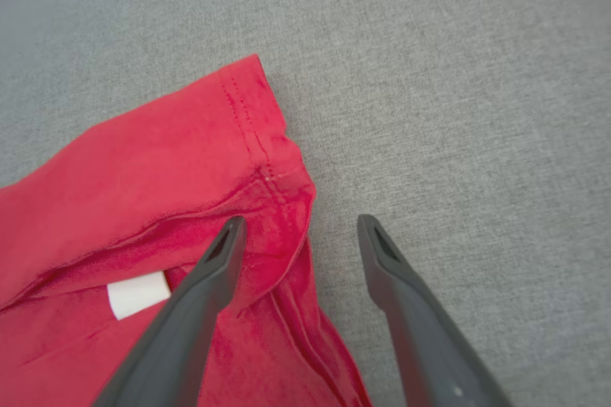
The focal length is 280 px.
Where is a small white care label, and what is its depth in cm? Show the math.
Pixel: (141, 291)
Opposite edges: (133, 278), (143, 308)
Apparent size = sqrt((143 - 133)^2 + (308 - 278)^2) = 32 px
Physical size: about 1.4 cm
Distance from the camera = focal length * physical size / apparent size = 280 * 1.4 / 32 = 12.2 cm
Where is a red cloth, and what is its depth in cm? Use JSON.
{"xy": [116, 214], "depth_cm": 10.9}
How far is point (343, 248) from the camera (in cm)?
11.2
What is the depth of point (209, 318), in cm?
7.4
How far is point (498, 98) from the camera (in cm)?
11.4
